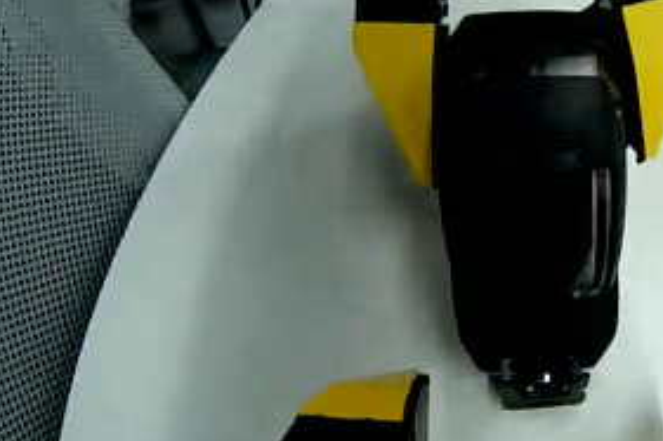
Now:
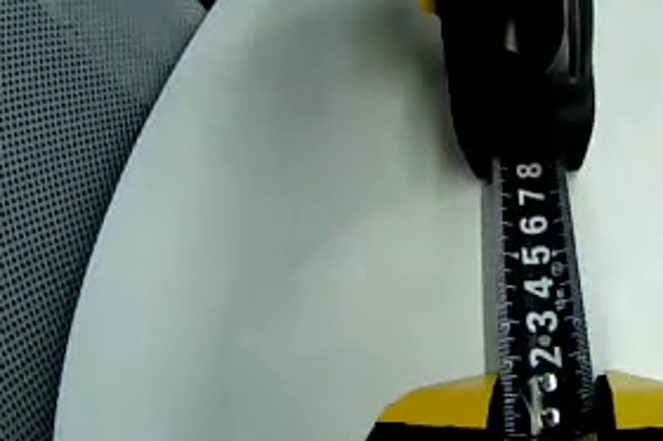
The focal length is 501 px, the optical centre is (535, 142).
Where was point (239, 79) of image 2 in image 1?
[223, 193]
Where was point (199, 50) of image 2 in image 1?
[182, 147]
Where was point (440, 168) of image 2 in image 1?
[441, 335]
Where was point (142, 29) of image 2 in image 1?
[122, 120]
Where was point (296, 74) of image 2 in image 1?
[284, 197]
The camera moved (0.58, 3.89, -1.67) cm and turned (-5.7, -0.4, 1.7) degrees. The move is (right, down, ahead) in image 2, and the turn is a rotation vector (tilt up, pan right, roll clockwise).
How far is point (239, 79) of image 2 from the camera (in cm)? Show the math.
Match in image 1: (223, 193)
Lens distortion: too large to triangulate
Depth by eye ≈ 21.2 cm
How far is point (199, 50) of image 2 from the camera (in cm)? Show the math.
Match in image 1: (182, 147)
Lens distortion: too large to triangulate
Depth by eye ≈ 23.0 cm
